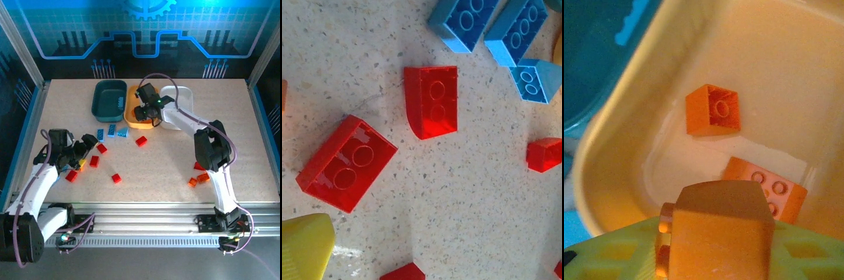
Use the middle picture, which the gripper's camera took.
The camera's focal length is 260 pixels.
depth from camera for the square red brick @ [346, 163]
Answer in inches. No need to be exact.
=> 6 inches.
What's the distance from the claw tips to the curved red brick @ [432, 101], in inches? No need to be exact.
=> 4 inches.
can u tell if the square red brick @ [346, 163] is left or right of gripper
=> Left.
